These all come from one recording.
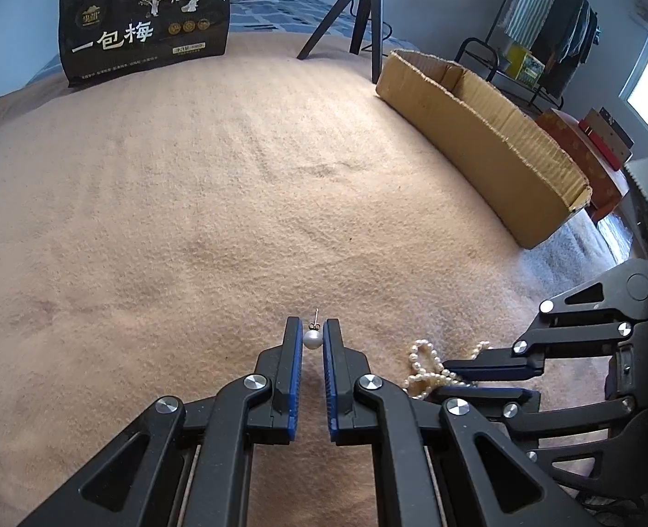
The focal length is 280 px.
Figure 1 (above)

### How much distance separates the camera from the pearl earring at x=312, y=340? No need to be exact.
~0.12 m.

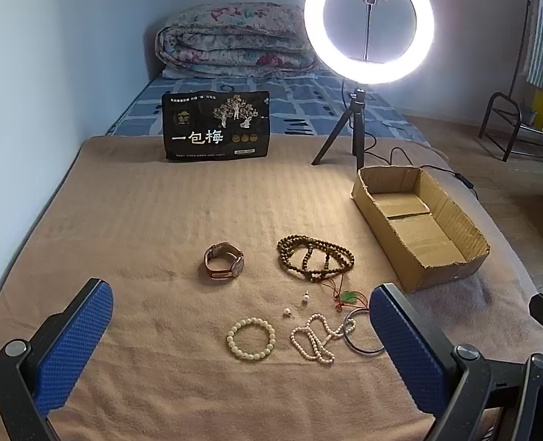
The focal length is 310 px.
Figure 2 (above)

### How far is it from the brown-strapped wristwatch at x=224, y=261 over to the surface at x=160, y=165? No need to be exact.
~0.31 m.

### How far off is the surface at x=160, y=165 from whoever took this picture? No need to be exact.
~0.65 m.

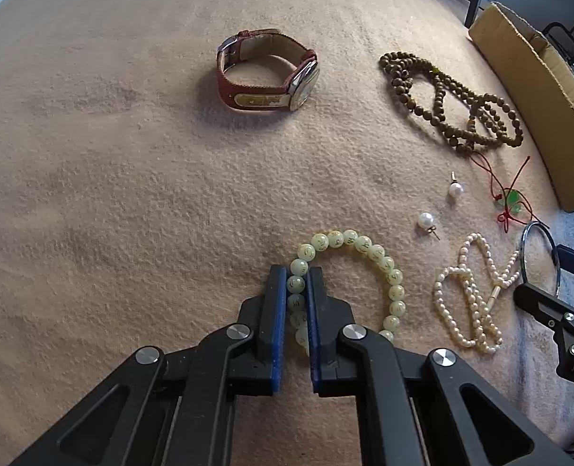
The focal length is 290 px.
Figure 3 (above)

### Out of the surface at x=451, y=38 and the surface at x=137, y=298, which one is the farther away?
The surface at x=451, y=38.

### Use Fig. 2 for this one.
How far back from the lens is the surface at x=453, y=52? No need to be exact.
~1.64 m.

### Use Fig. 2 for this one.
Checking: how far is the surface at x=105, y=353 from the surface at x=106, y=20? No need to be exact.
~0.88 m.

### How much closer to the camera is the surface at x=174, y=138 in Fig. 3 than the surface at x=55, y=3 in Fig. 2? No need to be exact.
0.28 m.

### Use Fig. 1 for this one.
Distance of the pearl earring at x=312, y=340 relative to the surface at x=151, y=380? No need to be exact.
~0.08 m.

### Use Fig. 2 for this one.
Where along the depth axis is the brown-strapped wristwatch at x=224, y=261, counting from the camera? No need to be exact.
~0.47 m.

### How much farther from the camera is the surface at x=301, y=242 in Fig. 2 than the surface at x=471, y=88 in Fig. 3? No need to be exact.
0.31 m.

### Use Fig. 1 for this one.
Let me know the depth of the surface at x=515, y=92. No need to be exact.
~1.93 m.

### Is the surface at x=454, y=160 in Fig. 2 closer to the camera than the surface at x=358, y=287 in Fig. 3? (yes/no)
No.

